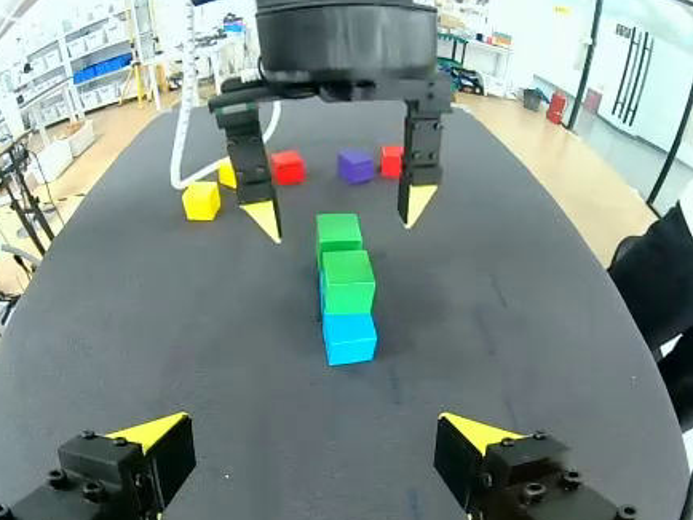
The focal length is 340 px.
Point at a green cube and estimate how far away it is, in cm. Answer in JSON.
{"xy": [350, 284], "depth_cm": 20.1}
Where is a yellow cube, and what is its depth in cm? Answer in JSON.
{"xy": [200, 200], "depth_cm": 31.7}
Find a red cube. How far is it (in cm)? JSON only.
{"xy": [289, 168], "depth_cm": 36.3}
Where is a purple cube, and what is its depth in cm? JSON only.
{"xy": [356, 168], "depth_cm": 36.4}
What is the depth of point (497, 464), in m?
0.07
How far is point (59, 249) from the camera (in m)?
0.31
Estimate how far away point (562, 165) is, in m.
2.19
